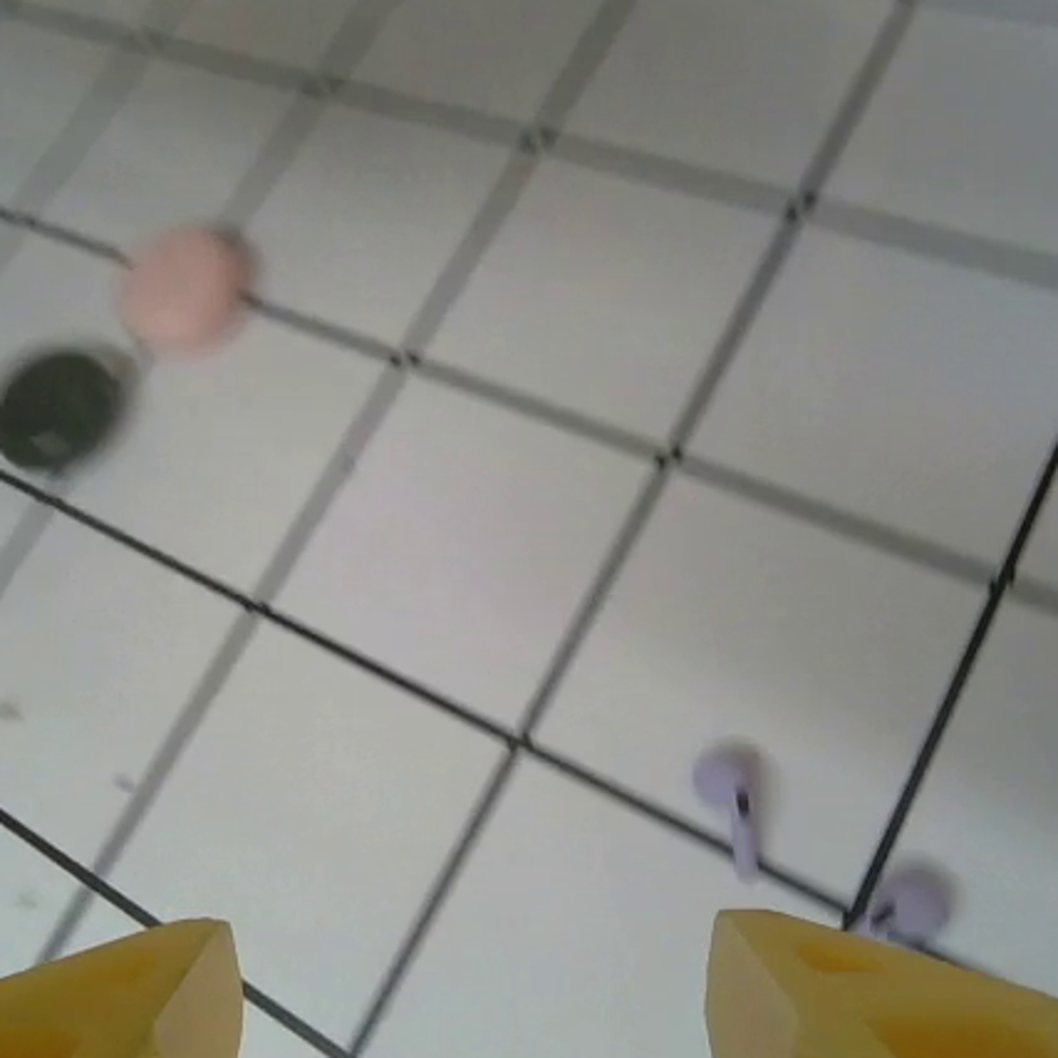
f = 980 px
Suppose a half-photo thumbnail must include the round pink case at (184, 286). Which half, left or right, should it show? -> left
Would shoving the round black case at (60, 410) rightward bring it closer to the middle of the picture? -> yes
